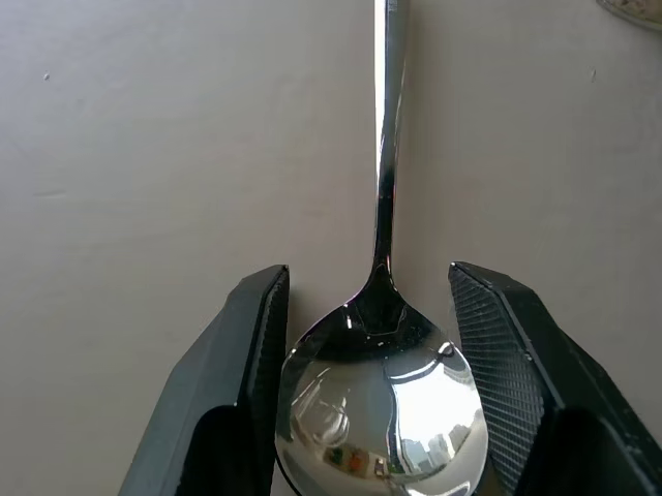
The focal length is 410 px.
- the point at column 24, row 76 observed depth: 12.3 cm
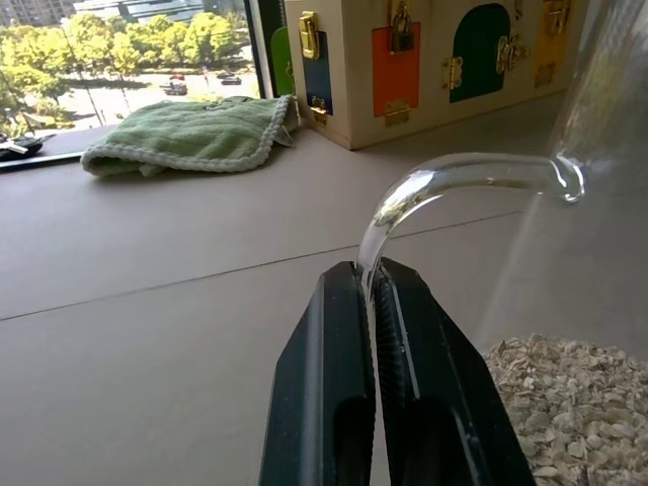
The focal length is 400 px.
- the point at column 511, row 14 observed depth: 38.3 cm
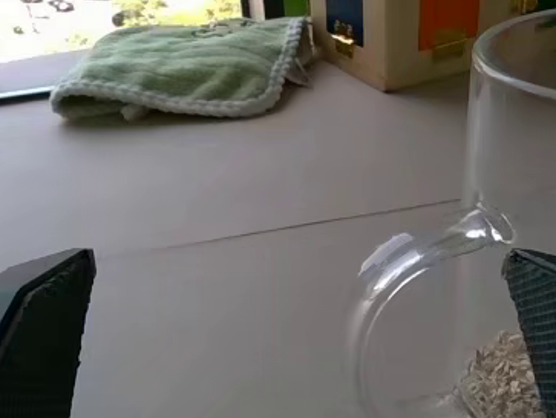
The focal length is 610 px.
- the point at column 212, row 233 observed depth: 31.3 cm
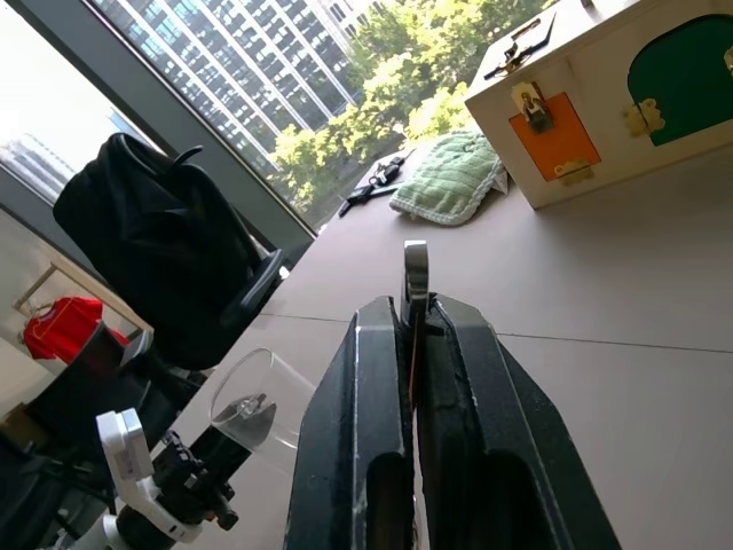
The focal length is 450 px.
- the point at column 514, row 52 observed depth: 36.3 cm
